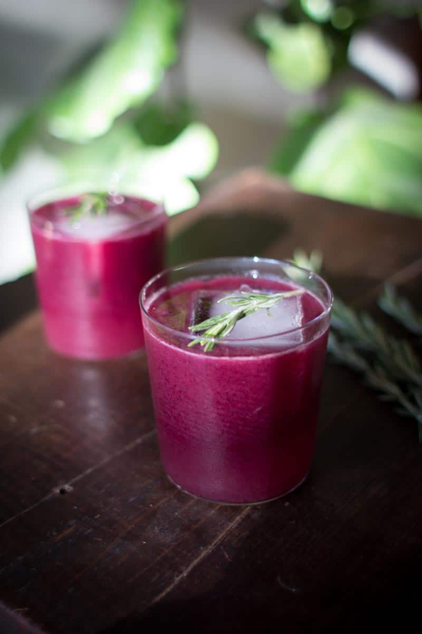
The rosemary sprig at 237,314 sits 464 millimetres from the camera.
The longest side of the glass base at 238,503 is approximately 59 millimetres.
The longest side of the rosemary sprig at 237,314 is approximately 54 millimetres.
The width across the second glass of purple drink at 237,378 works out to 75 millimetres.
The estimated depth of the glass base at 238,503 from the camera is 484 millimetres.
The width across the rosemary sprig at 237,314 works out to 11 millimetres.
